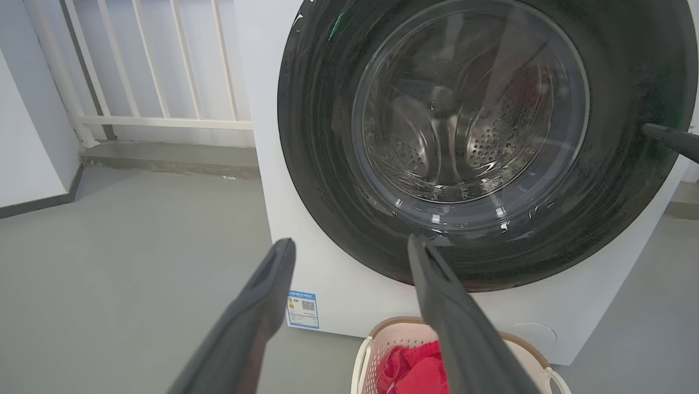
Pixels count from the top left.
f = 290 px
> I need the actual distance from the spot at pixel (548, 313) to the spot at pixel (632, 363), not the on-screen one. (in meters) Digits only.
0.270
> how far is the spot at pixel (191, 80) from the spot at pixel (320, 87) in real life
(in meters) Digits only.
1.069
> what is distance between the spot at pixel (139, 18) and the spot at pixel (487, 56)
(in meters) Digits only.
1.311
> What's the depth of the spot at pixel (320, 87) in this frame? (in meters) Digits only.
0.337
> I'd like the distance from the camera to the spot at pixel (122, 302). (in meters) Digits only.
0.689
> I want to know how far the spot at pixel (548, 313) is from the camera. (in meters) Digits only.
0.448
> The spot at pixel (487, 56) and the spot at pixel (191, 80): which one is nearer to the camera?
spot at pixel (487, 56)
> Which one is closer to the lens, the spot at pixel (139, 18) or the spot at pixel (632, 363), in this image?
spot at pixel (632, 363)
